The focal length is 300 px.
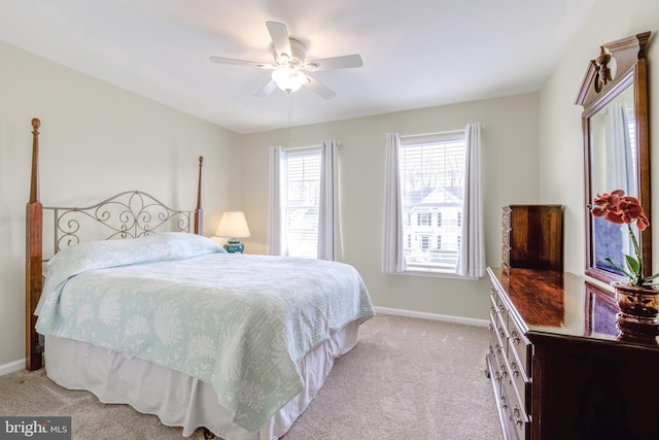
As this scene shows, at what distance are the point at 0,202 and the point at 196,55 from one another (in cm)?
192

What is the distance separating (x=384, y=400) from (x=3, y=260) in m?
3.11

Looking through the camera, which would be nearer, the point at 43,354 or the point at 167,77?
the point at 43,354

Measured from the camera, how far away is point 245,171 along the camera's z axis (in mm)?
4867

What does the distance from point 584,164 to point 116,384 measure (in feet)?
11.1

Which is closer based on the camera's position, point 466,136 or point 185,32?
point 185,32

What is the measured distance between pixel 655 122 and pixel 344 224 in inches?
124

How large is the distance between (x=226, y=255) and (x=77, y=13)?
90.9 inches

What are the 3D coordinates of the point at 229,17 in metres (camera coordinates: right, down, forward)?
(-0.68, -1.38, 2.01)

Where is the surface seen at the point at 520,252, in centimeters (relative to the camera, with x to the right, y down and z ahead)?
(147, 25, 228)

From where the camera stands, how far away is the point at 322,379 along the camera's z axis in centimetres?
220

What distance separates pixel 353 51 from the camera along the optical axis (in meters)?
2.45

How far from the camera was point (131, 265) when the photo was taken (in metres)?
2.52

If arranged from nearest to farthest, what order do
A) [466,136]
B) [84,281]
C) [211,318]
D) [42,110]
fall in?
[211,318] → [84,281] → [42,110] → [466,136]

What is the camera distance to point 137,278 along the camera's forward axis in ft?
6.57

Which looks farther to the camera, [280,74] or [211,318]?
[280,74]

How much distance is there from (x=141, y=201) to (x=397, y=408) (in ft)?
10.9

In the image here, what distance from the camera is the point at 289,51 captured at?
6.85 feet

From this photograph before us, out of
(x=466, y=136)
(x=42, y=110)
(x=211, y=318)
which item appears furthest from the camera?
(x=466, y=136)

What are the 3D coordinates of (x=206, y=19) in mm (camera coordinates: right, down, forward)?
(-847, -1383, 2045)

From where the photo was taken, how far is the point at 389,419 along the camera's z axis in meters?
1.85

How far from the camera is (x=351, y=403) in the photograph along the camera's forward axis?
2.01 meters

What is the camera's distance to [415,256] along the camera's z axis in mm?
3807
